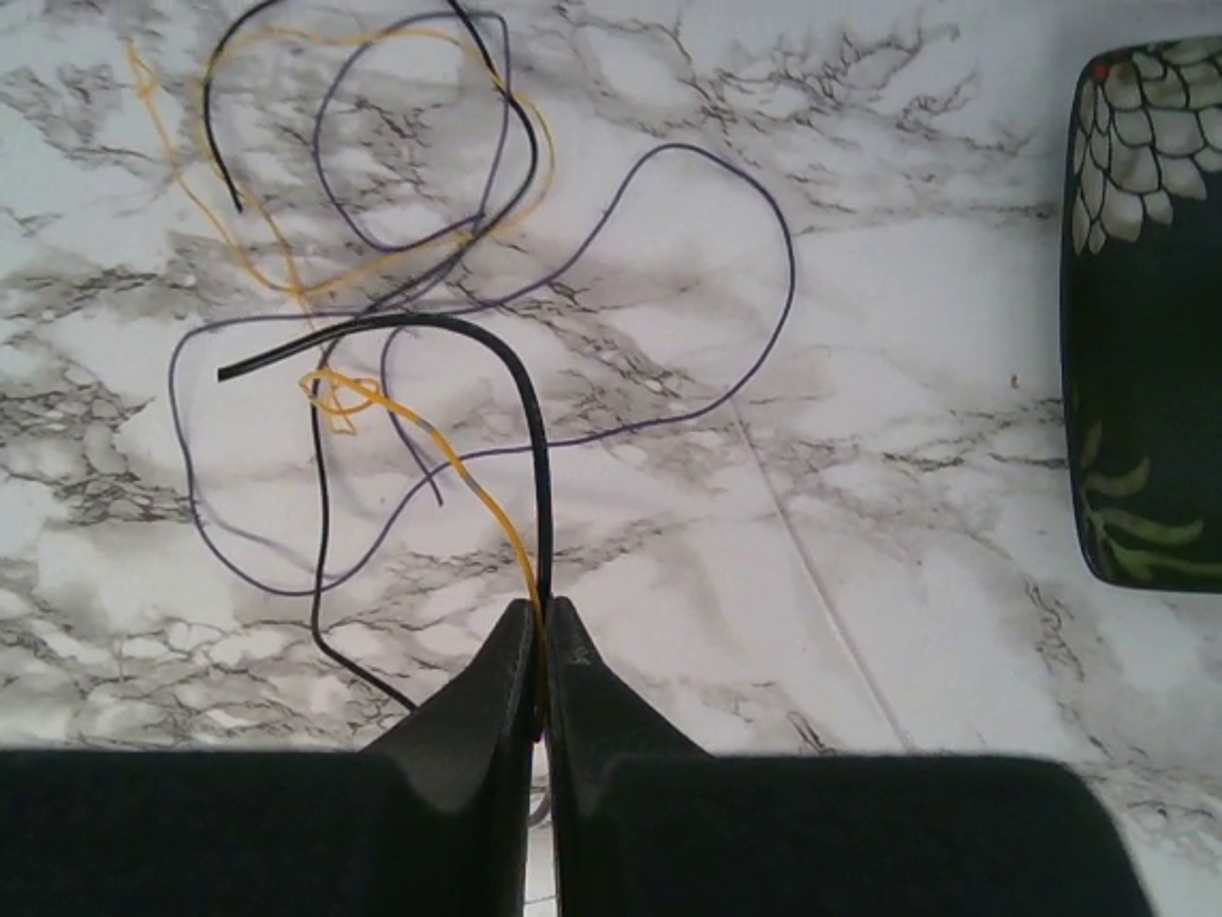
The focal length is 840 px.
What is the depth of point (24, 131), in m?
0.358
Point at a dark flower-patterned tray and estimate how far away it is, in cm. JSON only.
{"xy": [1146, 276], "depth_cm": 30.7}
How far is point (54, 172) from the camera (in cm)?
35.7
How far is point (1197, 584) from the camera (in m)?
0.292
